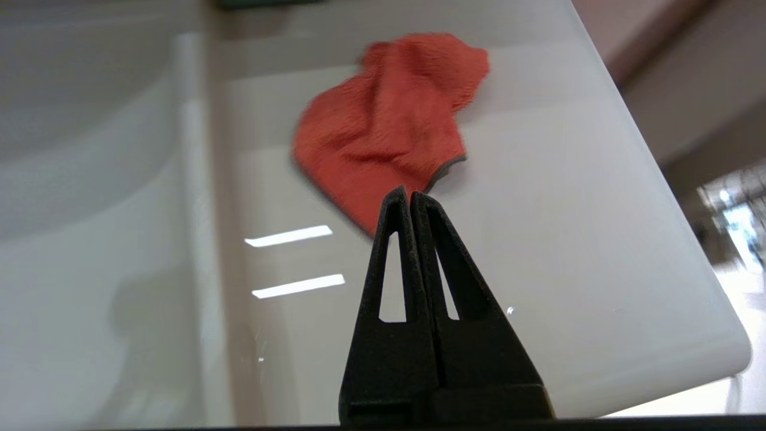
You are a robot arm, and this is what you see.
Q1. I'm curious how wide the orange-red towel is.
Options: 10 cm | 20 cm
A1. 10 cm

Q2. How long is the orange-red towel, measured along its longest visible side?
Options: 71 cm | 17 cm | 145 cm | 35 cm
A2. 17 cm

Q3. For this image, determine the depth of the orange-red towel.
Options: 5 cm | 30 cm | 17 cm | 9 cm
A3. 30 cm

